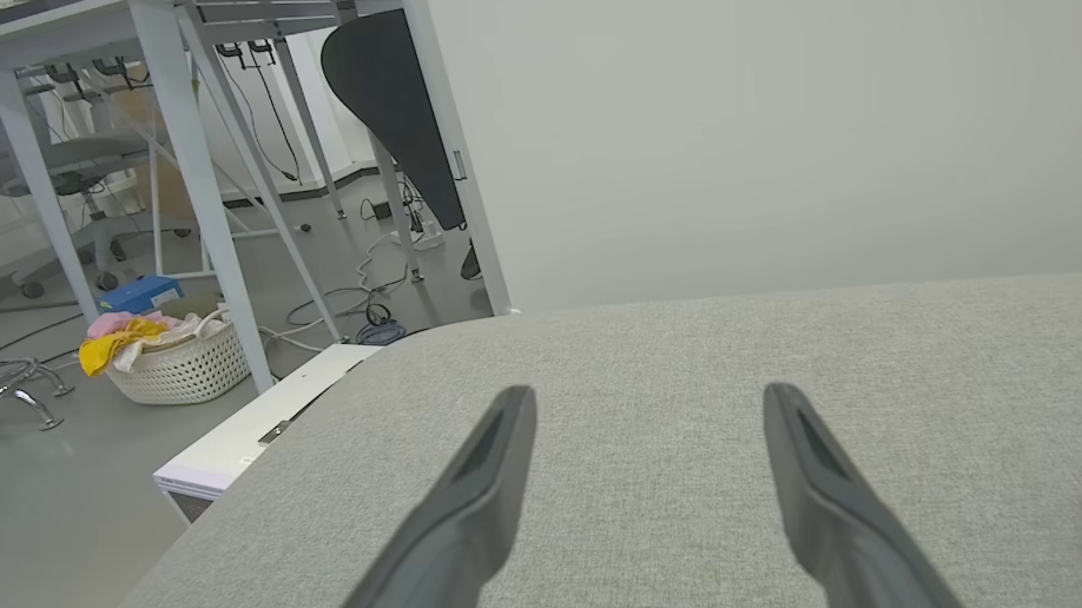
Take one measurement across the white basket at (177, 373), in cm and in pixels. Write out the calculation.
True size ≈ 13.1 cm
Edges: (171, 346), (185, 403)
Apparent size = √((185 - 171)² + (403 - 346)²) = 59 px
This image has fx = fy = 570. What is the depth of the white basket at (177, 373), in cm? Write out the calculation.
Distance = focal length · true size / apparent size = 570 · 13.1 / 59 = 126.6 cm
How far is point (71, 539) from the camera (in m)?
1.003
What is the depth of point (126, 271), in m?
2.285
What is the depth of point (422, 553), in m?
0.070
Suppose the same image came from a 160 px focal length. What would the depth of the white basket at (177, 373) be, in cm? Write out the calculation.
Distance = focal length · true size / apparent size = 160 · 13.1 / 59 = 35.5 cm
